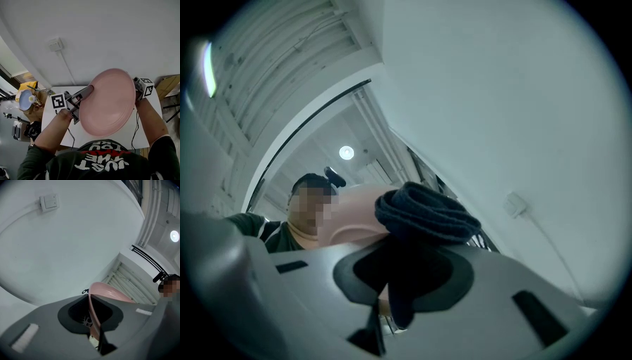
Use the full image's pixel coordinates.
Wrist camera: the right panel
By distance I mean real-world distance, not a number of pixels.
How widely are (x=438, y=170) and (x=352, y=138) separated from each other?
3.394 meters

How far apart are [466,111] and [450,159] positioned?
1.315 ft

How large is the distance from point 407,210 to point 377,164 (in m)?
4.135

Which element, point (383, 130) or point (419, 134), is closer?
point (419, 134)

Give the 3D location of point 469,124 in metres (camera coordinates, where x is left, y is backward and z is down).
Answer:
(-0.256, -0.378, -0.237)

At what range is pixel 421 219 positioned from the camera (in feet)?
0.277

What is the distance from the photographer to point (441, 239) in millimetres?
77

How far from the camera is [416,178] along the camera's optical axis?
440.2 centimetres

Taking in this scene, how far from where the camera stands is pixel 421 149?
1.262 meters

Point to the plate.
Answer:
[355,214]

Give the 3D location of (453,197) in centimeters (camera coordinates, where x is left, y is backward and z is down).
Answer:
(-81.7, -180.3, 30.8)

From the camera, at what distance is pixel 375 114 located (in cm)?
273.5

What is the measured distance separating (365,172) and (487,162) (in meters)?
4.165

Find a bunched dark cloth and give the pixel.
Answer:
(423, 211)

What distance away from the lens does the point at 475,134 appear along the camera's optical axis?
38.2 centimetres

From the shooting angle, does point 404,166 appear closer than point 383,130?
No

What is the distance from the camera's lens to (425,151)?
1.183 meters

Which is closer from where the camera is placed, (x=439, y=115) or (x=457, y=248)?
(x=457, y=248)

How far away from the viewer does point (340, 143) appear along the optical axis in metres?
3.178
